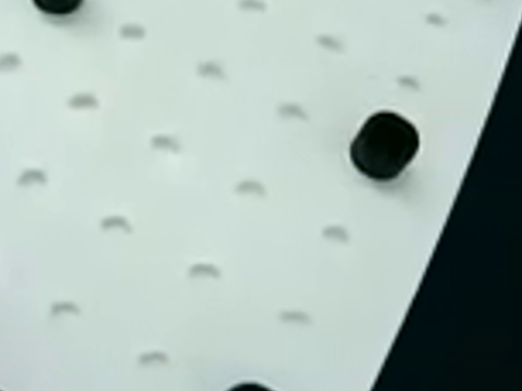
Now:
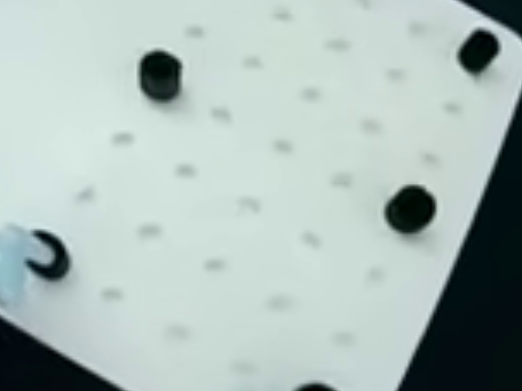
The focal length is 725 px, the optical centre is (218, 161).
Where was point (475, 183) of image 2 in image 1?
[472, 111]
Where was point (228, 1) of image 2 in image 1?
out of view
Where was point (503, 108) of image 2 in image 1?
[504, 19]
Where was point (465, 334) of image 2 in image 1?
[462, 315]
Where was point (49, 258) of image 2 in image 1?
out of view
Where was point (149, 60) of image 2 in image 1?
out of view
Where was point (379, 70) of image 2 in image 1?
out of view
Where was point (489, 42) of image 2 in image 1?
out of view
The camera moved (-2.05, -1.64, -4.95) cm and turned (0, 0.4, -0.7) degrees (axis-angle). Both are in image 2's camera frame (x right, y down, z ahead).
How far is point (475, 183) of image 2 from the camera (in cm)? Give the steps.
Same point in image 1: (472, 111)
Lens distortion: too large to triangulate
Estimated depth ~ 20.9 cm
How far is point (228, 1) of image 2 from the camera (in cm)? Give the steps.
Same point in image 1: out of view, so can't triangulate
Estimated depth ~ 22.2 cm
